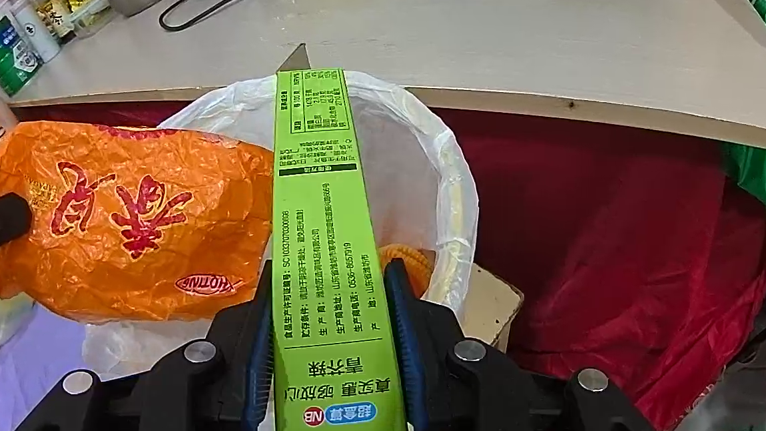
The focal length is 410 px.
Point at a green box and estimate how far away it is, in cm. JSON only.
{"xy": [338, 389], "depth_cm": 8.1}
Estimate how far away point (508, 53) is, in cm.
26.6
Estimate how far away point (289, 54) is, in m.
0.359
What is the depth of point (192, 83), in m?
0.394
